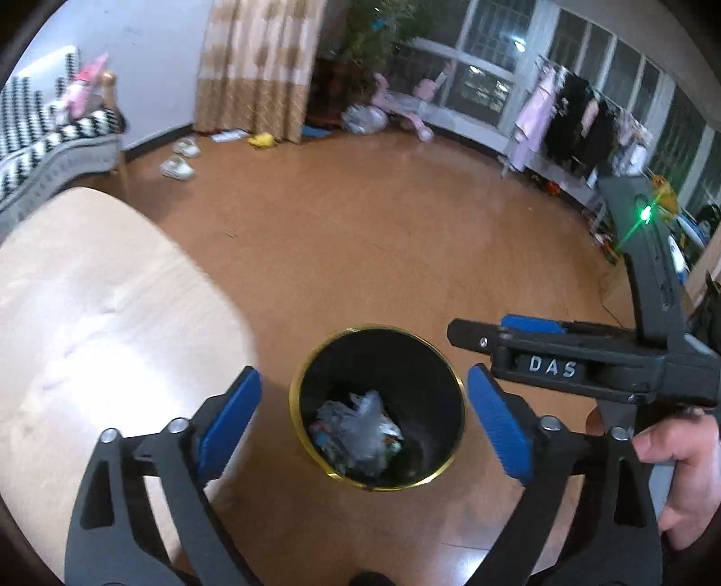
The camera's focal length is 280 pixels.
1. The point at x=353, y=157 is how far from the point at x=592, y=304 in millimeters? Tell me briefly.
The distance is about 1633 mm.
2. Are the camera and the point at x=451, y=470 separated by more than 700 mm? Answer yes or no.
No.
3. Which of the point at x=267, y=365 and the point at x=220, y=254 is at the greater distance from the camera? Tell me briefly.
The point at x=220, y=254, I'd say.
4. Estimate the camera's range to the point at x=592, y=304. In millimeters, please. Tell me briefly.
The depth is 1111 mm.
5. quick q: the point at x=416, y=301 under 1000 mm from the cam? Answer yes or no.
Yes.
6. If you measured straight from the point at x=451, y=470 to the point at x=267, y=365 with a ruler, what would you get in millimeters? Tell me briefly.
It's about 487 mm.
